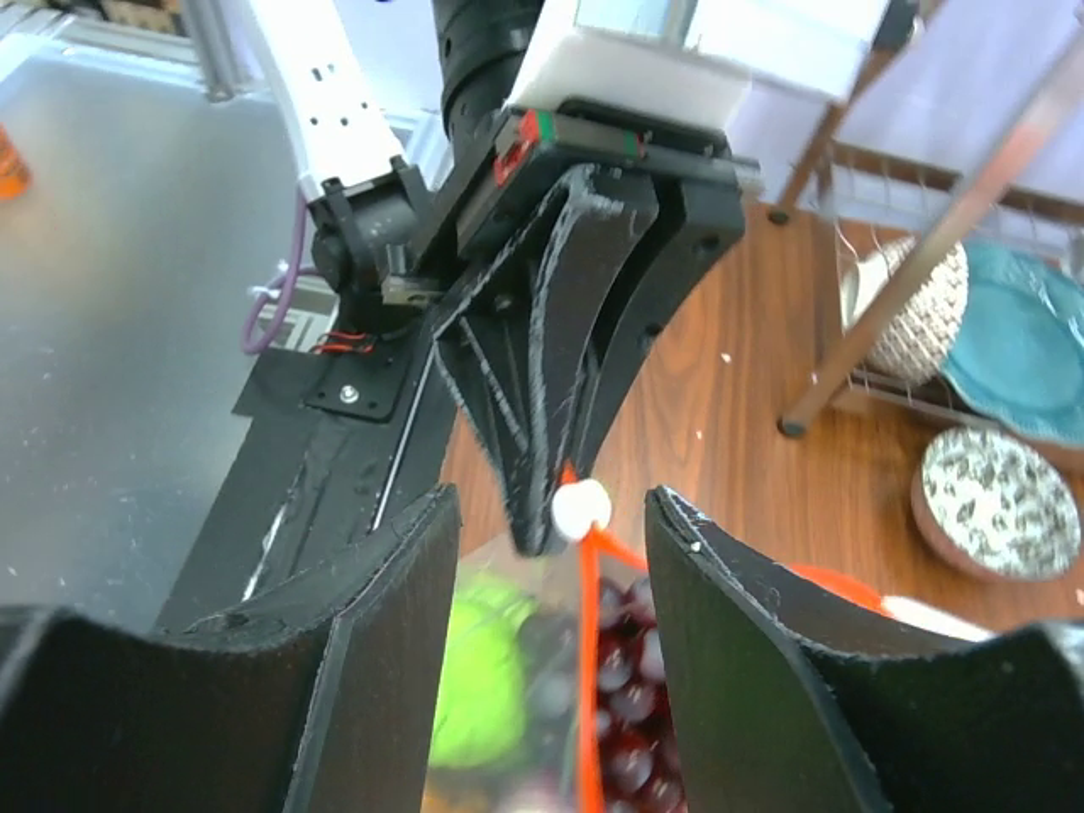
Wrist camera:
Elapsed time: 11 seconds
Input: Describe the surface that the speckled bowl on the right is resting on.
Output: It rests on a brown surface with a wood-grain look.
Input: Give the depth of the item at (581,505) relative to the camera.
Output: 0.193 m
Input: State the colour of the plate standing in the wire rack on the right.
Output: The plate is teal blue.
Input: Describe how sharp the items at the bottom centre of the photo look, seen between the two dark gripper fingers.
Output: They look blurry and out of focus.
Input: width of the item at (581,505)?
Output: 0.018 m
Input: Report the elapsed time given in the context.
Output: 11 seconds
